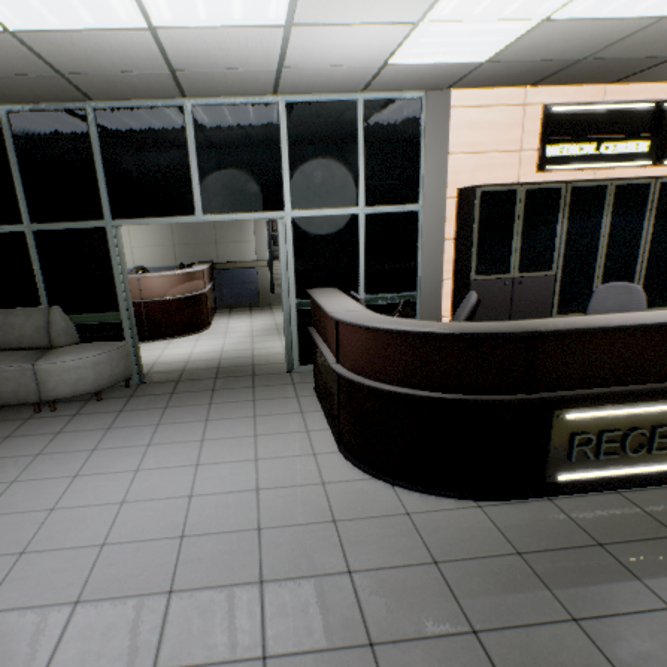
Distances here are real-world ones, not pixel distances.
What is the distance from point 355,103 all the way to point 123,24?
3004mm

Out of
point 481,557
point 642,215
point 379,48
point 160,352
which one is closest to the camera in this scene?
point 481,557

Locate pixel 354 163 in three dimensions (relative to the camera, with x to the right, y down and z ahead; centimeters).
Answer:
(21, -201, 608)

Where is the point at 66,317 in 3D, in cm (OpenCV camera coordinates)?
(-333, -18, 573)

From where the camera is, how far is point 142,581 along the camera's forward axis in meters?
2.50

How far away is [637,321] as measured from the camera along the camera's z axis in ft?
10.4

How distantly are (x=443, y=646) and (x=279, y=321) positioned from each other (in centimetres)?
832

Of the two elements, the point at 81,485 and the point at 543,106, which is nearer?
the point at 81,485

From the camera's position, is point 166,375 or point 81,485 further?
point 166,375

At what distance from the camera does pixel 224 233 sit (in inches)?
460

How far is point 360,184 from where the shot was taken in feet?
20.1

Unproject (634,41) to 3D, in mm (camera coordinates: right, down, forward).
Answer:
(2654, -2563, 4833)

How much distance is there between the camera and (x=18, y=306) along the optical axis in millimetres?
5690

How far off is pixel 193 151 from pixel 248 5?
2515mm

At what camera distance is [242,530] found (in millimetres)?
2965

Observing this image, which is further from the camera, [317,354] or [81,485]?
[317,354]

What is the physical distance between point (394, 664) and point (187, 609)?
108 cm

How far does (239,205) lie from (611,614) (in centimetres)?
528

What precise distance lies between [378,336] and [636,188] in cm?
458

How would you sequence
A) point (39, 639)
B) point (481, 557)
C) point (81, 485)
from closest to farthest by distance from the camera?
point (39, 639), point (481, 557), point (81, 485)

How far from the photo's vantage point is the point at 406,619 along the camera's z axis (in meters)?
2.25

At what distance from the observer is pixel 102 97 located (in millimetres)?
5266

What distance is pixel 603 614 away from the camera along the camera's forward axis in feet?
7.56
